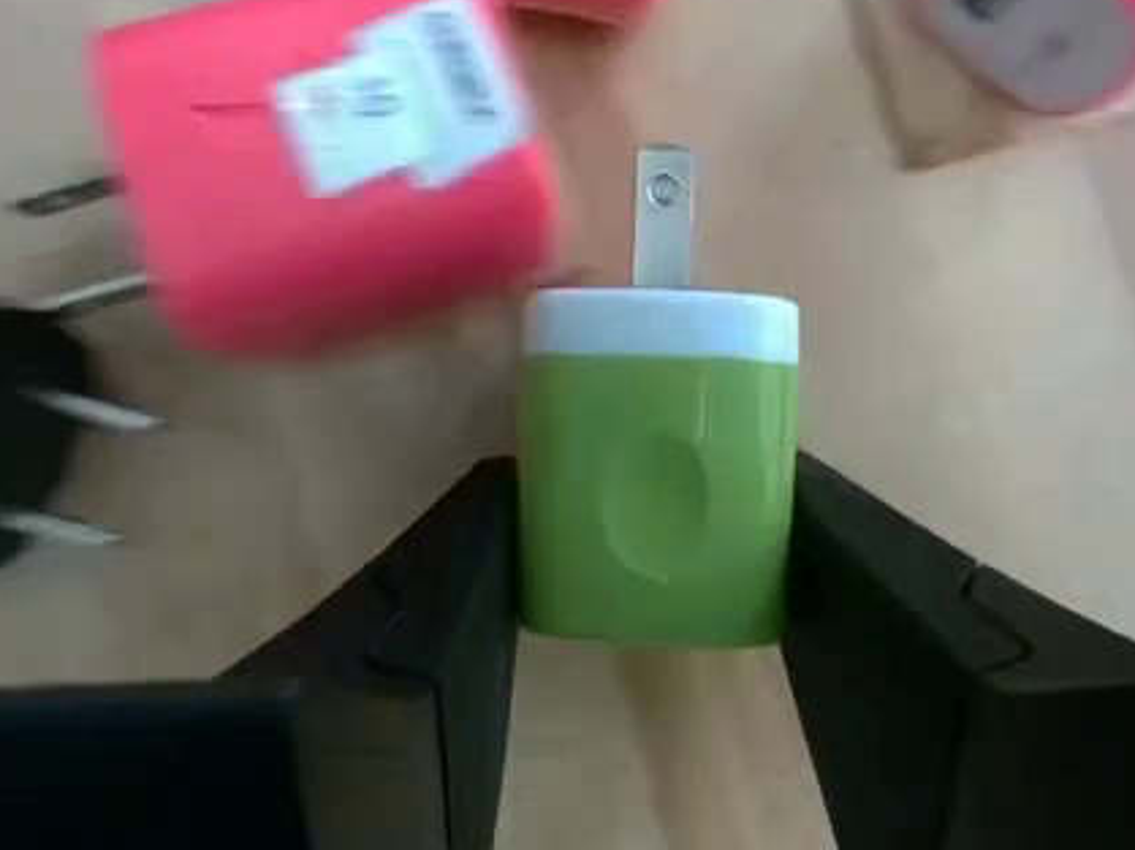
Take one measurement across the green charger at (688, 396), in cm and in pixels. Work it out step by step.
Actual span ≈ 2.9 cm
Edge pixels: (522, 392), (797, 399)
Apparent span = √((797 − 522)² + (399 − 392)²) = 275 px
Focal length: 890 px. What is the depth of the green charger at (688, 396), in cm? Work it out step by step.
Depth = focal length × actual span ÷ apparent span = 890 × 2.9 ÷ 275 = 9.4 cm
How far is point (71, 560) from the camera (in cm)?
11.5
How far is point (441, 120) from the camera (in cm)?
8.3
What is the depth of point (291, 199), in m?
0.082
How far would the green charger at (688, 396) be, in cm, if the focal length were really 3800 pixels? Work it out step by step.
Depth = focal length × actual span ÷ apparent span = 3800 × 2.9 ÷ 275 = 40.1 cm
